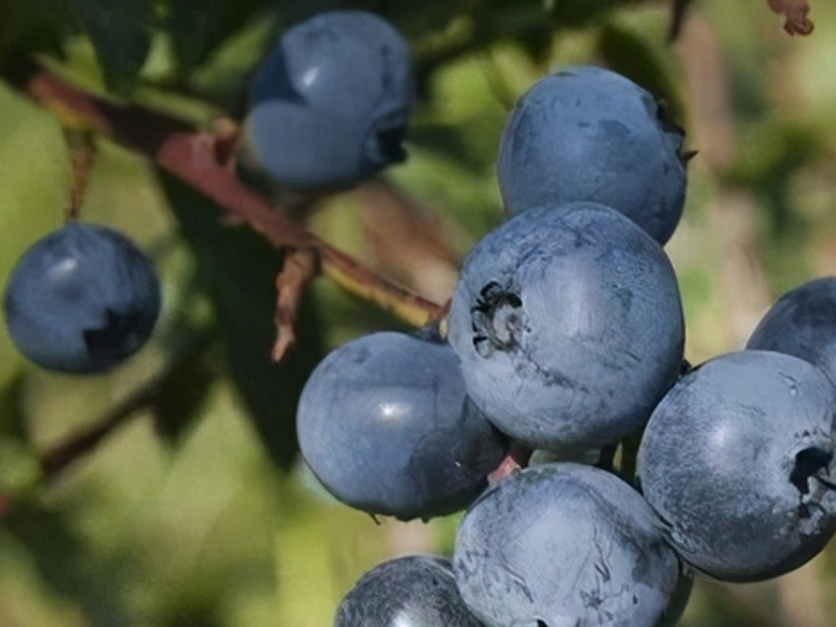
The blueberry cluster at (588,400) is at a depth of 13.7 cm.
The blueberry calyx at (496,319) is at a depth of 13.9 cm.
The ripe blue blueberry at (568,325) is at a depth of 13.6 cm.
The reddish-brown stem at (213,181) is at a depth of 17.2 cm.
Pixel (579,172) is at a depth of 14.9 cm.
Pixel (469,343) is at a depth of 14.0 cm.
